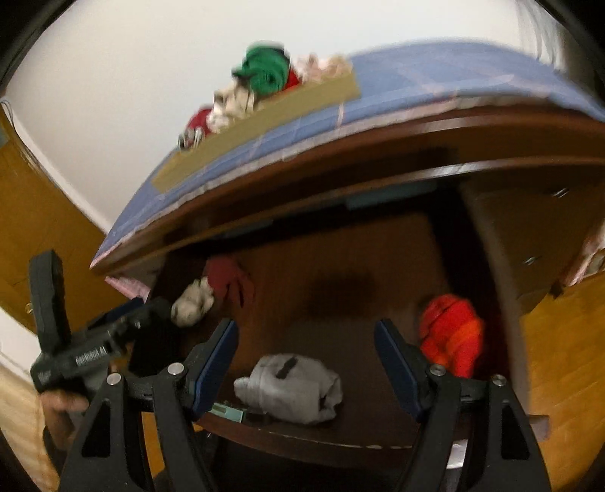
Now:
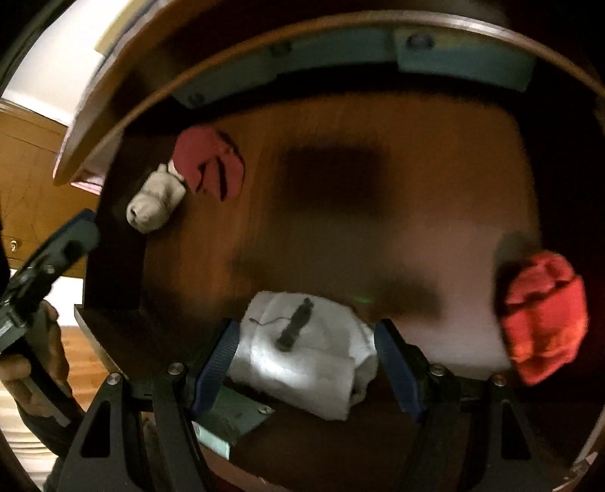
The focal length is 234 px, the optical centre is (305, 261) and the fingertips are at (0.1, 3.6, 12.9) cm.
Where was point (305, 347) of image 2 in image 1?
[292, 377]
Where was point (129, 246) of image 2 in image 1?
[168, 340]
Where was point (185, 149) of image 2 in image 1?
[216, 272]
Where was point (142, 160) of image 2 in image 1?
[177, 274]
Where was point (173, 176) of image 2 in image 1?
[205, 289]
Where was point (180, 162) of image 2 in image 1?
[213, 281]
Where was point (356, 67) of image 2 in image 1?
[321, 213]
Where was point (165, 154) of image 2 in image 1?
[198, 272]
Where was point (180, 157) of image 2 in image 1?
[213, 277]
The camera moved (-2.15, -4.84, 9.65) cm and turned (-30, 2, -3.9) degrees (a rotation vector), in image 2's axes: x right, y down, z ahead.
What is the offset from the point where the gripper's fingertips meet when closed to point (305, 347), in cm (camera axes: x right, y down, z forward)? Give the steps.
Match in image 1: (292, 377)
Lens distortion: too large to triangulate
Depth by eye ≈ 12.1 cm
Right of the camera ≈ 0.0 cm
Down from the camera ≈ 4.7 cm
From the fingertips = (right, down, depth) - fingertips = (0.0, 4.7, 12.1) - (0.1, 3.6, 12.9) = (-0.1, 1.1, -0.8) cm
Would the fingertips close on that exact spot? yes
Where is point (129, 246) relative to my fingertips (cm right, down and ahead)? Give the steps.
Match in image 1: (168, 340)
Lens distortion: too large to triangulate
Depth by eye ≈ 21.7 cm
Right of the camera ≈ -20.7 cm
Down from the camera ≈ -1.7 cm
From the fingertips = (right, down, depth) - fingertips = (-20.7, -1.7, 21.7) - (0.1, 3.6, 12.9) = (-20.8, -5.3, 8.8) cm
Would the fingertips close on that exact spot? no
